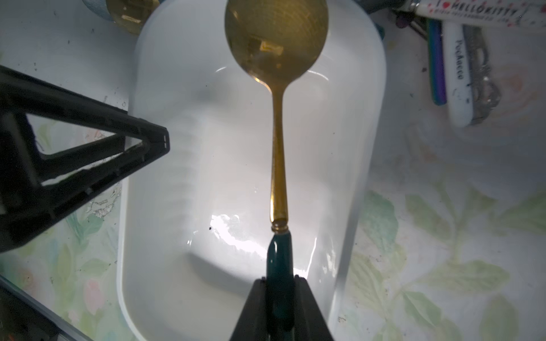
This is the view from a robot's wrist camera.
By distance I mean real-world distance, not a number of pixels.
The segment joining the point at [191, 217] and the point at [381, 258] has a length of 190 mm.
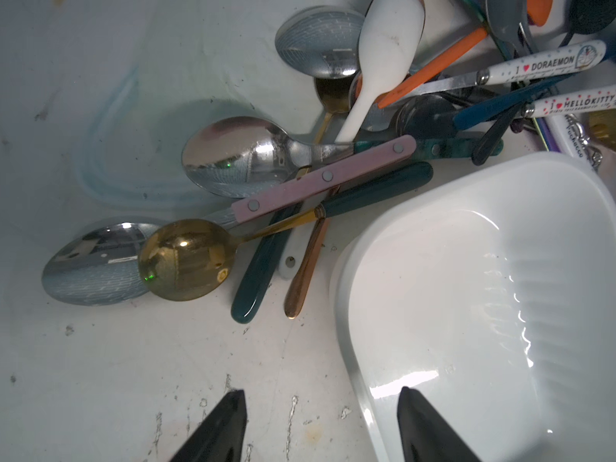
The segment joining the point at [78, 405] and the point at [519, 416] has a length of 306 mm.
